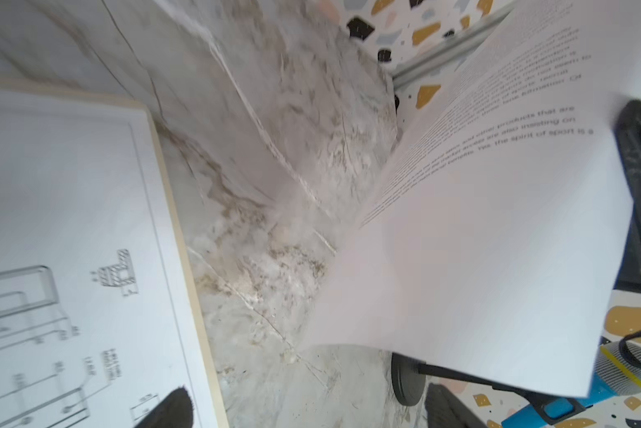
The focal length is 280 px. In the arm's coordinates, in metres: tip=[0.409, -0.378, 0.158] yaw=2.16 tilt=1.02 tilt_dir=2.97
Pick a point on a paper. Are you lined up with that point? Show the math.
Paper: at (57, 332)
Where the gripper would land if it went straight down: (148, 359)
Gap right in the image ≈ -0.049 m
Gap up in the image ≈ 0.019 m
Image right, in the arm's axes = (cos(yaw), sin(yaw)) = (cos(2.16), sin(2.16)) = (-0.556, 0.831)
Image up, in the arm's axes = (-sin(yaw), cos(yaw)) = (-0.831, -0.556)
Move = gap right · image right + gap up · image up = -0.049 · (-0.556, 0.831) + 0.019 · (-0.831, -0.556) = (0.011, -0.051) m
New position = tip + move = (0.409, -0.378) + (0.011, -0.051) = (0.420, -0.429) m
Distance to move = √(0.011² + (-0.051)²) = 0.052 m
Lined up (within 0.02 m)? 0.052 ≥ 0.02, so no
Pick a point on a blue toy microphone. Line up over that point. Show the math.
Blue toy microphone: at (619, 379)
Where the gripper would land if it went straight down: (148, 359)
Gap right in the image ≈ 0.393 m
Gap up in the image ≈ -0.044 m
Image right, in the arm's axes = (cos(yaw), sin(yaw)) = (cos(2.16), sin(2.16)) = (-0.556, 0.831)
Image up, in the arm's axes = (-sin(yaw), cos(yaw)) = (-0.831, -0.556)
Move = gap right · image right + gap up · image up = 0.393 · (-0.556, 0.831) + (-0.044) · (-0.831, -0.556) = (-0.182, 0.351) m
New position = tip + move = (0.409, -0.378) + (-0.182, 0.351) = (0.227, -0.027) m
Distance to move = √((-0.182)² + 0.351²) = 0.395 m
Lined up to begin with (within 0.02 m)? 0.395 ≥ 0.02, so no
